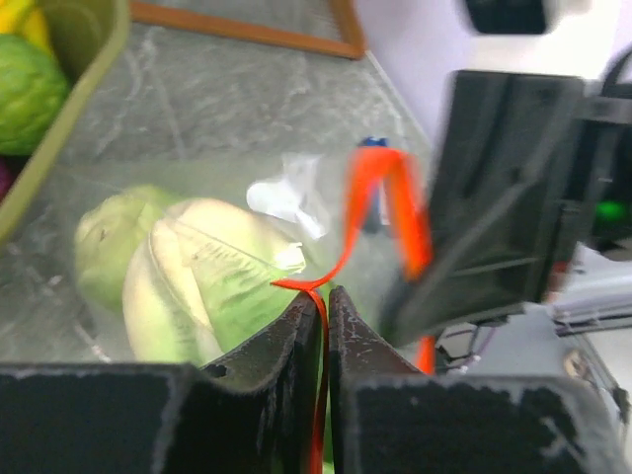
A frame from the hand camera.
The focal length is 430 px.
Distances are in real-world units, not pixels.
Distance (the spot at pixel [592, 244], the spot at pixel [559, 419]):
30cm
farther of the spot at pixel [157, 39] and the spot at pixel [592, 244]:
the spot at pixel [157, 39]
camera-to-spot at pixel [470, 39] distance:
67cm
measured distance the spot at pixel [54, 72] to the spot at pixel [566, 113]:
30cm
shallower of the spot at pixel [40, 191] and the spot at pixel [559, 419]:
the spot at pixel [559, 419]
more distant of the spot at pixel [566, 113] / the spot at pixel [54, 72]:
the spot at pixel [54, 72]
spatial distance the spot at pixel [470, 39] to the spot at pixel [157, 39]:
47cm
